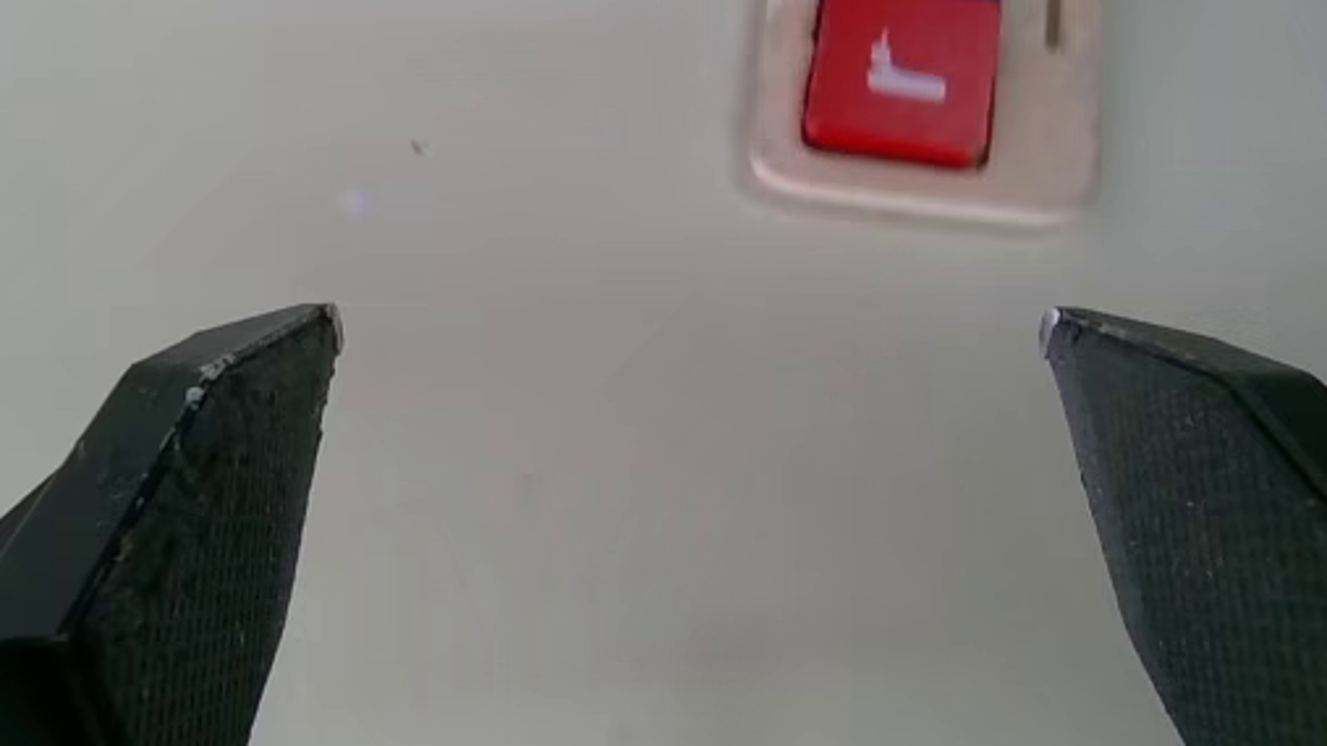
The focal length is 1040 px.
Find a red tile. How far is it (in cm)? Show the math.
Location: (904, 56)
Edge pixels: (814, 59), (993, 84)
Size in pixels = √((993 − 814)² + (84 − 59)²) = 181 px
True size ≈ 2.9 cm
Distance = focal length × true size ÷ size in pixels = 1040 × 2.9 ÷ 181 = 16.7 cm
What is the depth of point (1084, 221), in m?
0.169
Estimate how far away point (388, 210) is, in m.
0.180
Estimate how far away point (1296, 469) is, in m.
0.067
